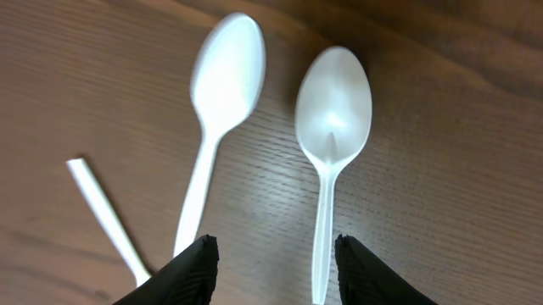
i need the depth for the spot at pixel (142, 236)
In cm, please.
20.5 cm

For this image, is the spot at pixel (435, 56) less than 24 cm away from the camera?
Yep

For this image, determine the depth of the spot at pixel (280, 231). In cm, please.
17.9 cm

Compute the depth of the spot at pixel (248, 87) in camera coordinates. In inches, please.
5.9 in

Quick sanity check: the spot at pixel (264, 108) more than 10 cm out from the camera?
Yep

